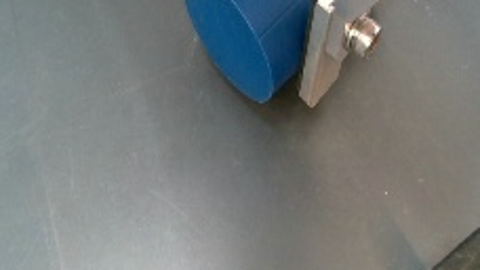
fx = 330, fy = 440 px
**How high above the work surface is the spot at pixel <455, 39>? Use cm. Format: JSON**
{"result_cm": 0.0}

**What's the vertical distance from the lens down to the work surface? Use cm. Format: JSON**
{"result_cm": 12.2}

